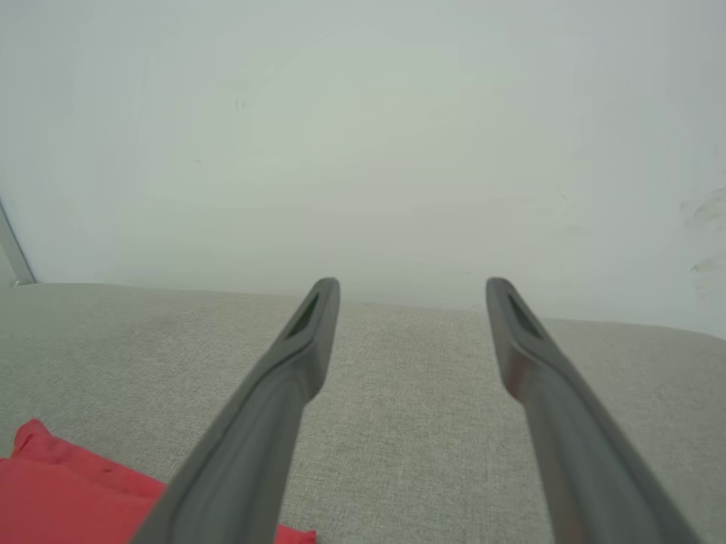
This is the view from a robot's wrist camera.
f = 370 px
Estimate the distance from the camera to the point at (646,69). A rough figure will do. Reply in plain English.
About 43 cm from the camera.
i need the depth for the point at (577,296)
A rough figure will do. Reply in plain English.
Its depth is about 57 cm.
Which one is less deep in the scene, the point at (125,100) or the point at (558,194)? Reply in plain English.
I'd say the point at (558,194).
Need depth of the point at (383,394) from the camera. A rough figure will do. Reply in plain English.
Somewhere near 33 cm.
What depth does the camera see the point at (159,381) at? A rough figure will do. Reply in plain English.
Close to 37 cm.
